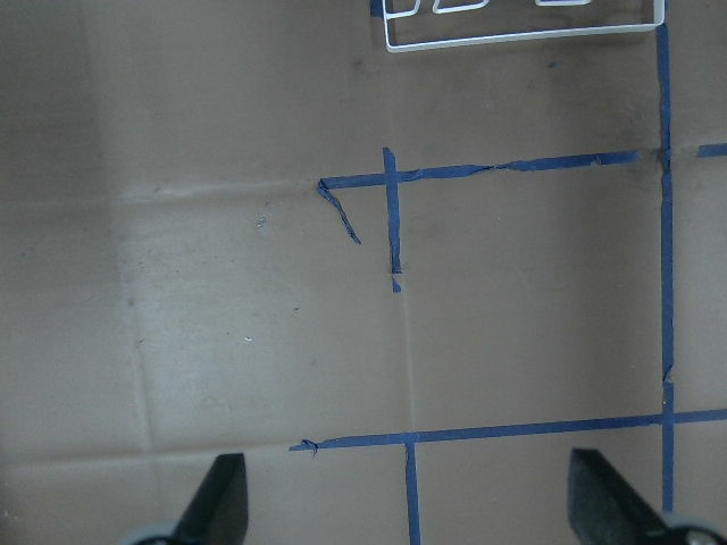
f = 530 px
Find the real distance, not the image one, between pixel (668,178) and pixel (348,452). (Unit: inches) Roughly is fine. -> 15 inches
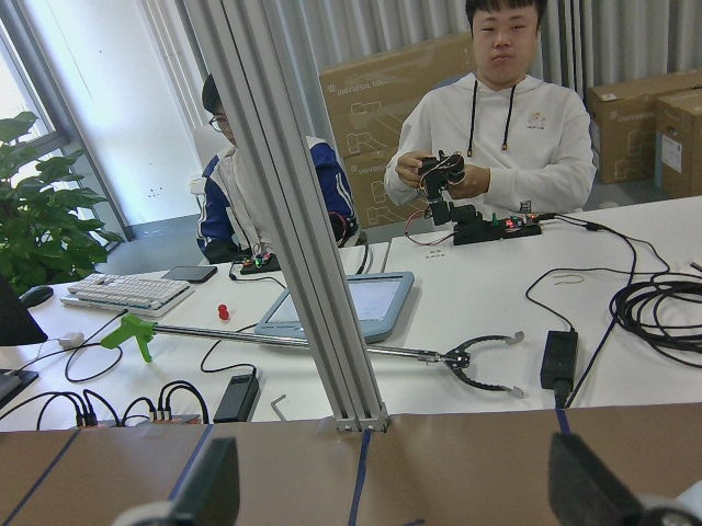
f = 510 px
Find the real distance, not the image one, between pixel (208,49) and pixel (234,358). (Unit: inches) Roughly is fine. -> 27 inches
